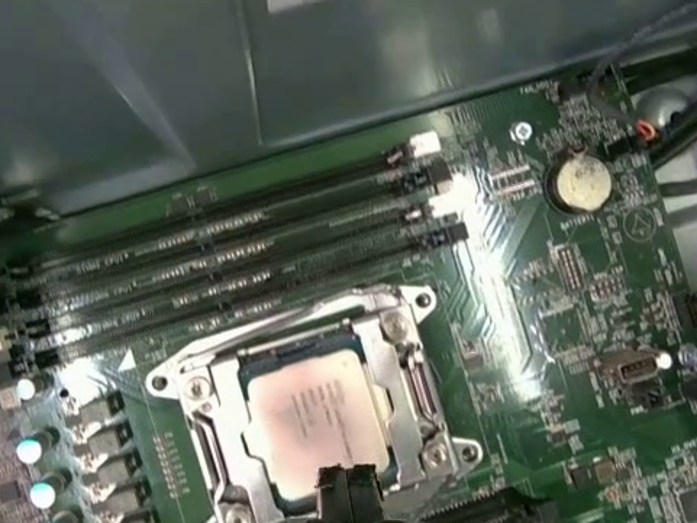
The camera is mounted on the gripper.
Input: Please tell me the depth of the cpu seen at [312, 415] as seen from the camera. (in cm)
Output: The distance between the lens and the cpu seen at [312, 415] is 18.9 centimetres.
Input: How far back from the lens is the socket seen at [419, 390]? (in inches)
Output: From the lens, the socket seen at [419, 390] is about 7.7 inches away.
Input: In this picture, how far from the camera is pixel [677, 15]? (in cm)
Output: Relative to the camera, pixel [677, 15] sits at a depth of 17.7 centimetres.
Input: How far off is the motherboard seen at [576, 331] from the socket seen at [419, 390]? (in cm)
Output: A straight line from the socket seen at [419, 390] to the motherboard seen at [576, 331] would be 6.2 centimetres long.
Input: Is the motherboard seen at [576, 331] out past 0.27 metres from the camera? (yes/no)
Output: No.
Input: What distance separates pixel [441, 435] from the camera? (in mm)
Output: Pixel [441, 435] has a depth from the camera of 197 millimetres.
